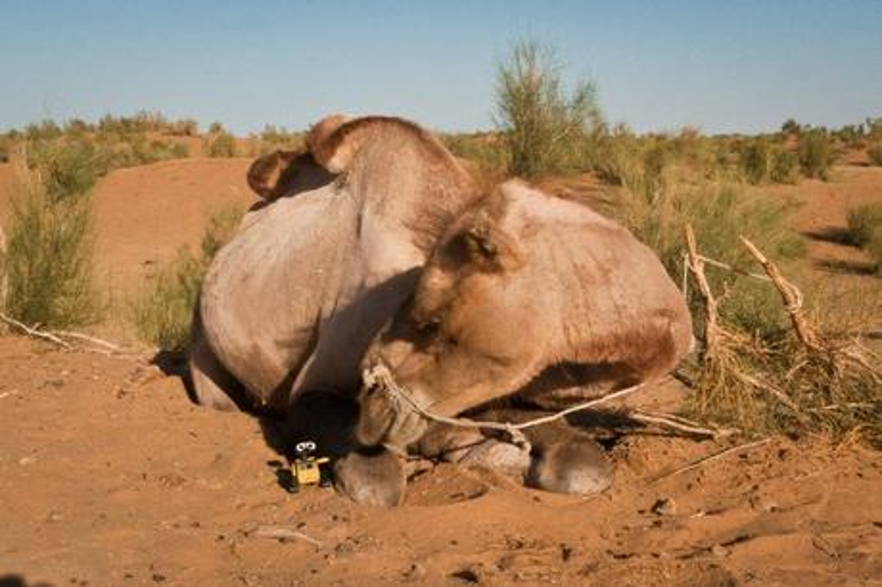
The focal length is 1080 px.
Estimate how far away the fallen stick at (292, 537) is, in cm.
441.8
